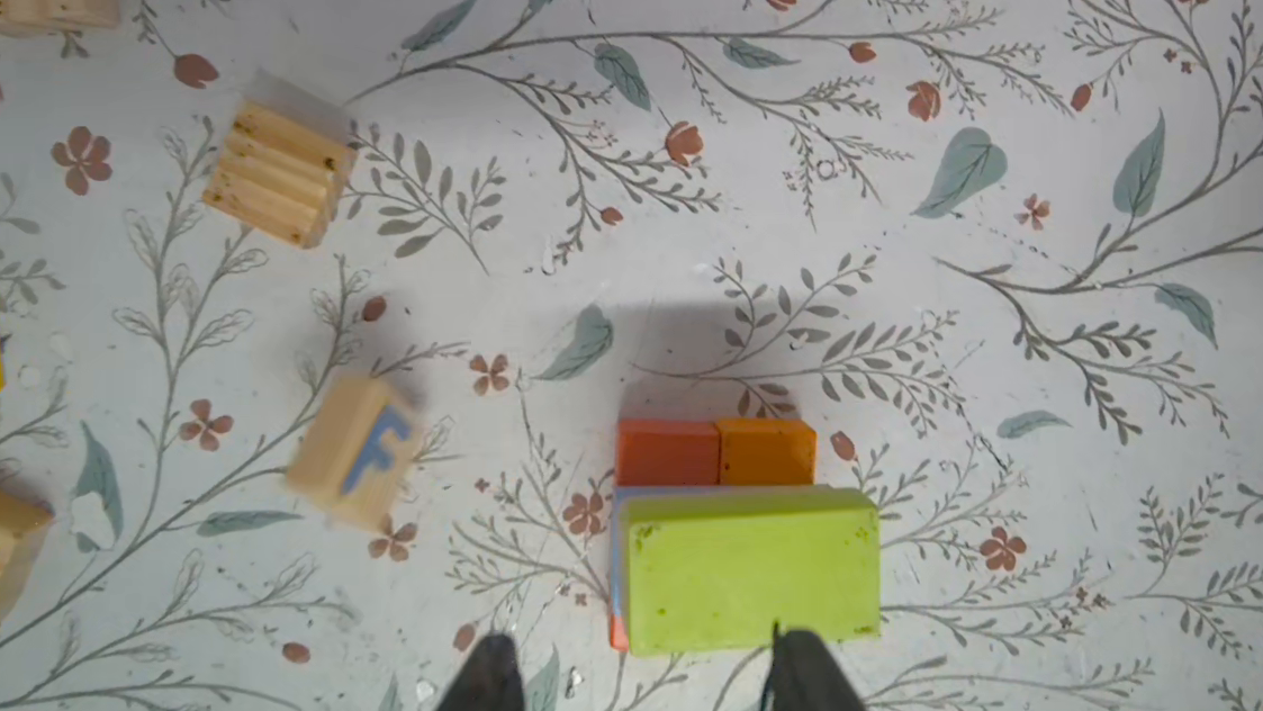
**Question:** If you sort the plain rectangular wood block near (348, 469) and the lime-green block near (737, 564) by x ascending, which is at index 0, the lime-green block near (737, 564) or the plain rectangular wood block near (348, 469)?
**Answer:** the plain rectangular wood block

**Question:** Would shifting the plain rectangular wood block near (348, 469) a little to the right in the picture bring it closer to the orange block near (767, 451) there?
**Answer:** yes

